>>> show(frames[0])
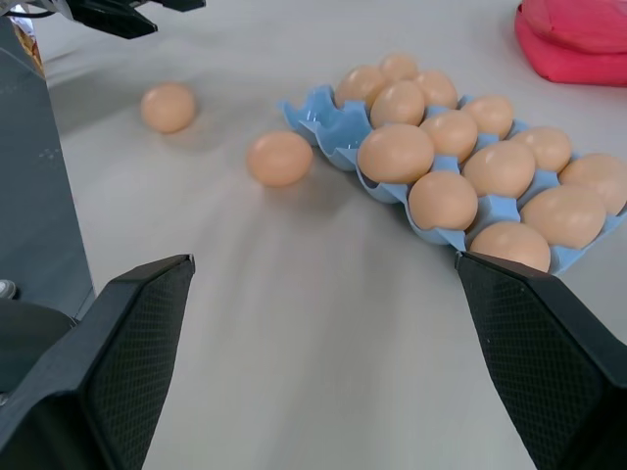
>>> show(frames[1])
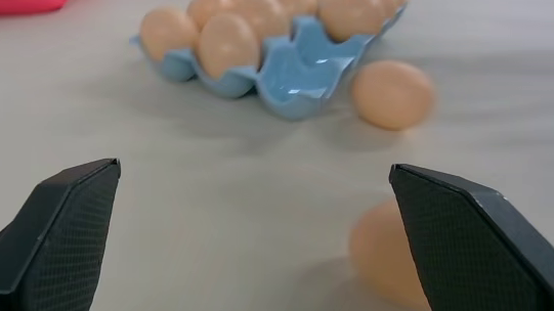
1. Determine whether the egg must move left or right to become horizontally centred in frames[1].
Right
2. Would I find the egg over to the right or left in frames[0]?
Right
